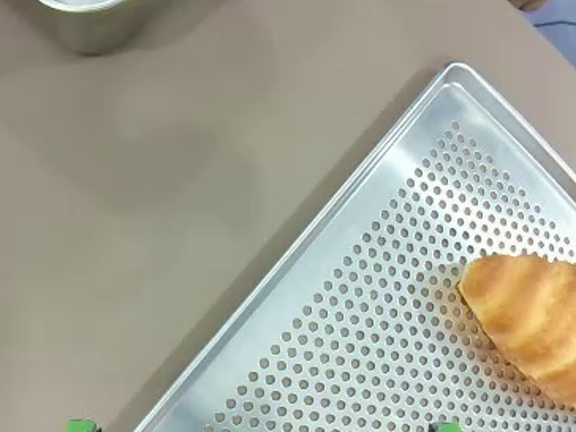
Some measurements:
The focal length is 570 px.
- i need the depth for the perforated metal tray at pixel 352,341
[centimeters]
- 27.3 cm
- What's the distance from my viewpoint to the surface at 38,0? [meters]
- 0.220 m
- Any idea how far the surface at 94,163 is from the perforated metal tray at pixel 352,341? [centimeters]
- 15.1 cm
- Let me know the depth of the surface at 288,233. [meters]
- 0.278 m
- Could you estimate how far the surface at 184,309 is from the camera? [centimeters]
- 25.9 cm
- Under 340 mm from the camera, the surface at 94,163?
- yes
